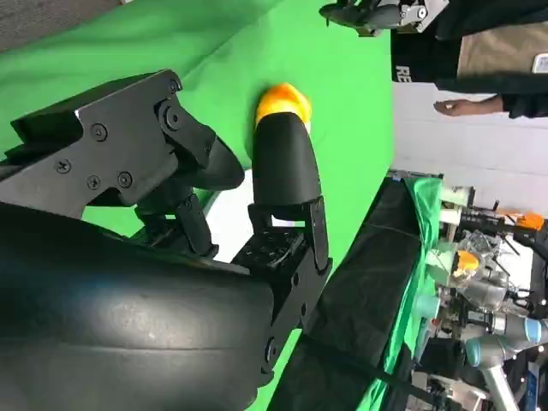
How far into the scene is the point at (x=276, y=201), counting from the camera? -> roughly 12.0cm
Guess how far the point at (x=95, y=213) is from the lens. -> roughly 26.7cm
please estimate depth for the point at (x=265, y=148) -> roughly 12.5cm
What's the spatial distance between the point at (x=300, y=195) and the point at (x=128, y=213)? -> roughly 21.7cm
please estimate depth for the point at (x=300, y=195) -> roughly 11.8cm
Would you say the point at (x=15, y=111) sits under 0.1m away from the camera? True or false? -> false
